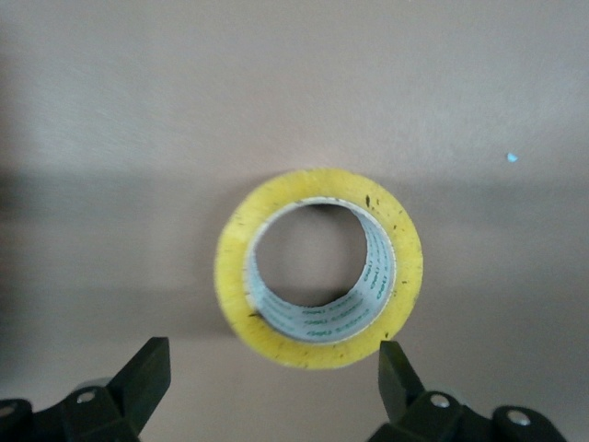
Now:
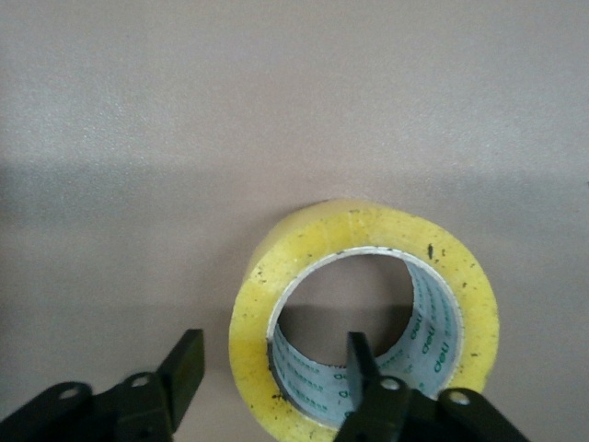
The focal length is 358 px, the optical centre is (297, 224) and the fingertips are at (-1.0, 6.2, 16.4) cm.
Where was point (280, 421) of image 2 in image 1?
[255, 335]
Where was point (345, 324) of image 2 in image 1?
[313, 271]
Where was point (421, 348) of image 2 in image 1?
[370, 285]
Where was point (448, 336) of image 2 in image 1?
[386, 270]
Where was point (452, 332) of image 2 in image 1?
[388, 266]
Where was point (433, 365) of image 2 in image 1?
[376, 294]
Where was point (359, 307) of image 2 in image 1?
[324, 257]
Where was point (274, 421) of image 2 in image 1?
[250, 335]
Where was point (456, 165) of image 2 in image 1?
[399, 140]
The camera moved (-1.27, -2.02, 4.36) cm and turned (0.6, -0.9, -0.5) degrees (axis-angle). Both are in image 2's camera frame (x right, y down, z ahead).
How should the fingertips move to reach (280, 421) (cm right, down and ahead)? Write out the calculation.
In image 1: (255, 335)
Lens distortion: small
With the camera's turn undone = (255, 335) rotated by (-0.6, 0.9, 0.5) degrees = (260, 339)
Parallax in y = 339 - 421 = -82 px
Pixels from centre = 339 - 224 = 115 px
Depth = (focal length * move down - pixels from centre * move ahead) / parallax = (358 * (-2.02) - 115 * 4.36) / (-82) = (-723.16 - 501.4) / (-82) = -1224.56 / (-82) = 14.9 cm
Right of the camera = (x - centre x) * depth / focal length = (280 - 297) * 14.9 / 358 = -0.7 cm
Down from the camera = (y - centre y) * depth / focal length = (421 - 224) * 14.9 / 358 = 8.2 cm
From the fingertips = (right, down, depth) - fingertips = (-0.7, 8.2, 14.9) - (-1.0, 6.2, 16.4) = (0.3, 2.0, -1.5) cm
Is that point where the fingertips would close? no
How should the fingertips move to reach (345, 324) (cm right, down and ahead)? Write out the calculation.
In image 1: (313, 271)
Lens distortion: small
With the camera's turn undone = (313, 271) rotated by (-0.6, 0.9, 0.5) degrees = (318, 275)
Parallax in y = 275 - 324 = -49 px
Pixels from centre = 275 - 224 = 51 px
Depth = (focal length * move down - pixels from centre * move ahead) / parallax = (358 * (-2.02) - 51 * 4.36) / (-49) = (-723.16 - 222.36) / (-49) = -945.52 / (-49) = 19.3 cm
Right of the camera = (x - centre x) * depth / focal length = (345 - 297) * 19.3 / 358 = 2.6 cm
Down from the camera = (y - centre y) * depth / focal length = (324 - 224) * 19.3 / 358 = 5.4 cm
From the fingertips = (right, down, depth) - fingertips = (2.6, 5.4, 19.3) - (-1.0, 6.2, 16.4) = (3.6, -0.8, 2.9) cm
Is that point where the fingertips would close? no
